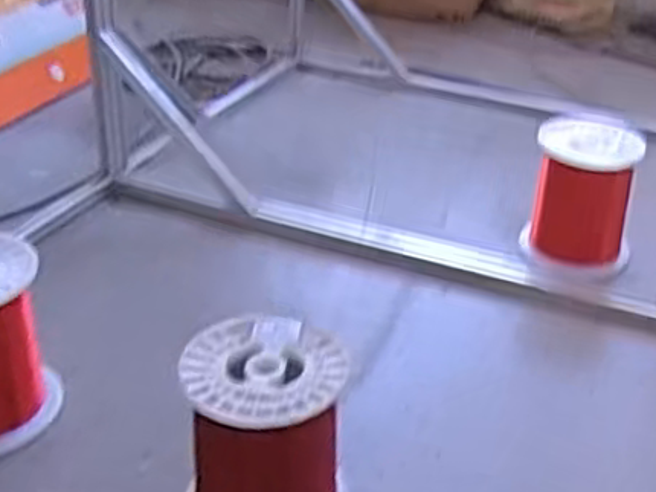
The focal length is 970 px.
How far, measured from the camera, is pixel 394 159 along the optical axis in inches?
81.59

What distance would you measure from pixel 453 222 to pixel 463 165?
20.8 centimetres

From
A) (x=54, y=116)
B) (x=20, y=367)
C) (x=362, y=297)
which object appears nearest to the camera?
(x=20, y=367)

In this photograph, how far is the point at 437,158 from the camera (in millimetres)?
2081

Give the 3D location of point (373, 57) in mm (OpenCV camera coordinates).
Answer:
(117, -488, 2498)

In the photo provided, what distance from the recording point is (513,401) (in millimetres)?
1501

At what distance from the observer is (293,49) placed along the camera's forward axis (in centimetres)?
251.9

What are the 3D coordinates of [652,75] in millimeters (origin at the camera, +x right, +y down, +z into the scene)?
(916, -482, 2660)

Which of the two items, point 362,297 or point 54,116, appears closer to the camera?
point 362,297

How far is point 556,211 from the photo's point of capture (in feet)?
5.737

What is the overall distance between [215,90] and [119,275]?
698mm

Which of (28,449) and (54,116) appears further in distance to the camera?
(54,116)

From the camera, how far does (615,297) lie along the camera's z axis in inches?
69.14

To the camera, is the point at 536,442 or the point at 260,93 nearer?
the point at 536,442

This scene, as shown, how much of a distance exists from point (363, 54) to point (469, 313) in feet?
3.520

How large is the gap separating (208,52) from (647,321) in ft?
4.696

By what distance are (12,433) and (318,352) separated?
1.541ft

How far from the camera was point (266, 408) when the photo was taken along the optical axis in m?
1.087

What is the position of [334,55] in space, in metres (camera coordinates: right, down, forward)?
(0.019, -0.496, 2.524)

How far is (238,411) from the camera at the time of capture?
3.580ft

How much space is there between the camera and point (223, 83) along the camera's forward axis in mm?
2415

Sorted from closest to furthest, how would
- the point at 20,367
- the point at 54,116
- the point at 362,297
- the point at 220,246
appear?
the point at 20,367
the point at 362,297
the point at 220,246
the point at 54,116

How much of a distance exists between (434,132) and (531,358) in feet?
2.393
